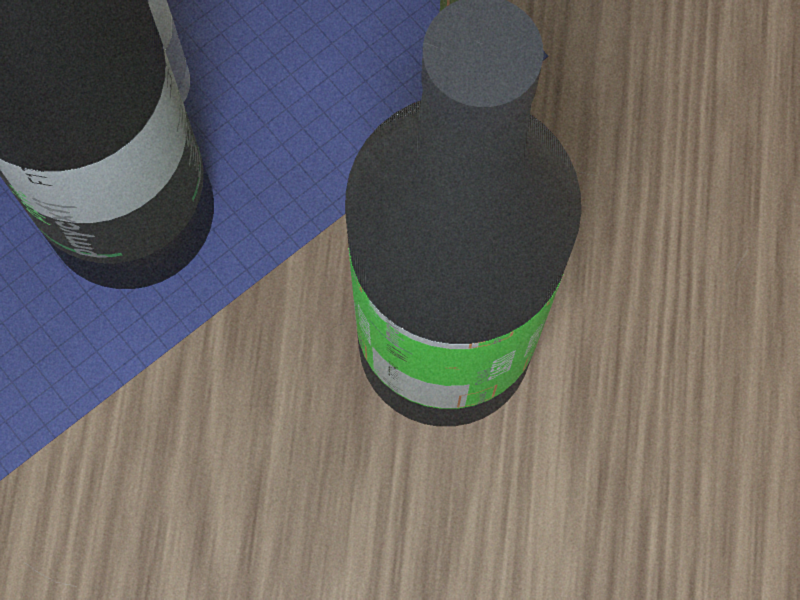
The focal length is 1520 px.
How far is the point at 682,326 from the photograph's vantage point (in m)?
0.669

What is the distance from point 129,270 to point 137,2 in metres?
0.173

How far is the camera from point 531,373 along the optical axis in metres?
0.663

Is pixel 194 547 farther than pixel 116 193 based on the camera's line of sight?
Yes

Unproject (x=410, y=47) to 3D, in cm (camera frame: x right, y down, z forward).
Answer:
(0.5, -11.7, 70.3)

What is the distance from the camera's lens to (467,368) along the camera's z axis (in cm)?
54.8

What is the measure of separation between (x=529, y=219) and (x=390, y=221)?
0.042 m

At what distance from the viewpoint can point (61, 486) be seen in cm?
65.0

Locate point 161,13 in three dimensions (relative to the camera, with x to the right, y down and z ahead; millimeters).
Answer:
(-99, -119, 629)

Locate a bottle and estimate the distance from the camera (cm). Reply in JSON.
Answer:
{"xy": [460, 222], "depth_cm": 44.3}

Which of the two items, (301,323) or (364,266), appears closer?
(364,266)

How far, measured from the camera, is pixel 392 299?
48.6cm

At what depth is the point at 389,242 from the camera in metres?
0.466

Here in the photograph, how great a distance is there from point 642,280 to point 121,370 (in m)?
0.233

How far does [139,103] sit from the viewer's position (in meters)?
0.516

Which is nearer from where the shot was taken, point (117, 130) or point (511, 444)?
point (117, 130)

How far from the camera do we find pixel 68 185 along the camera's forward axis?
541mm

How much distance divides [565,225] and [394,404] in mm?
192
